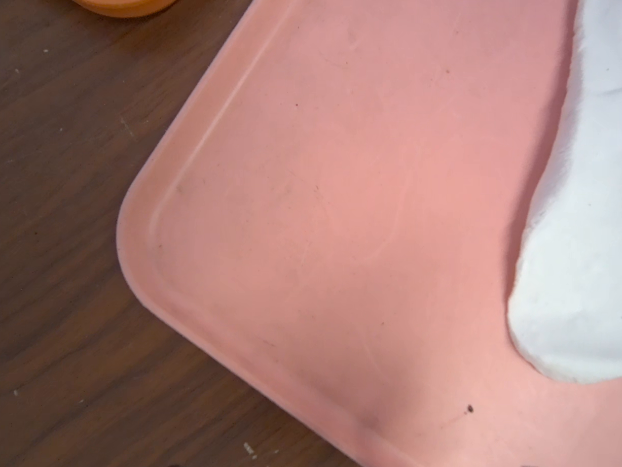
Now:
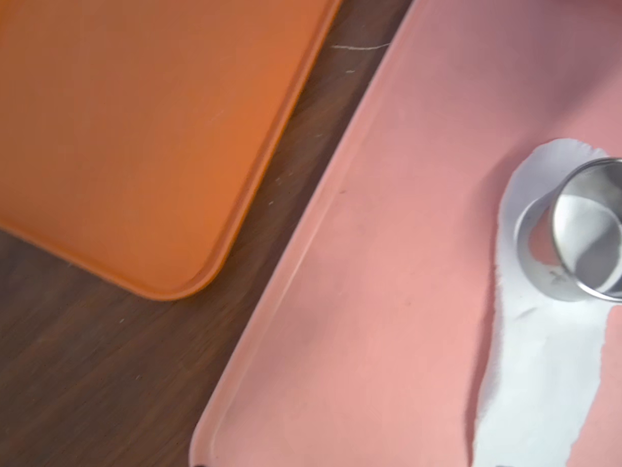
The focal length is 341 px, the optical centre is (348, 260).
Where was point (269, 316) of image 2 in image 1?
[250, 65]
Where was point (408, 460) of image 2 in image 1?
[424, 278]
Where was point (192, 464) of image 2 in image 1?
[120, 250]
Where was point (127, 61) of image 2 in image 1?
out of view
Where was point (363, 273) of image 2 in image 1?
[388, 23]
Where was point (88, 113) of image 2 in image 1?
out of view
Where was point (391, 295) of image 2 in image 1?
[424, 58]
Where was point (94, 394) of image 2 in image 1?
[0, 144]
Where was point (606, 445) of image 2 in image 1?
out of view
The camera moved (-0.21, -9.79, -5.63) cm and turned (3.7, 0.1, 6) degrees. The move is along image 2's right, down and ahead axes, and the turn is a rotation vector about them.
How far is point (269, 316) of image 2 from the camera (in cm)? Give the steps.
In image 1: (250, 65)
Lens distortion: small, but non-square pixels can throw off triangulation
Estimated depth: about 21.1 cm
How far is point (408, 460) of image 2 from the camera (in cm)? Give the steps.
In image 1: (424, 278)
Lens distortion: small, but non-square pixels can throw off triangulation
Estimated depth: about 20.3 cm
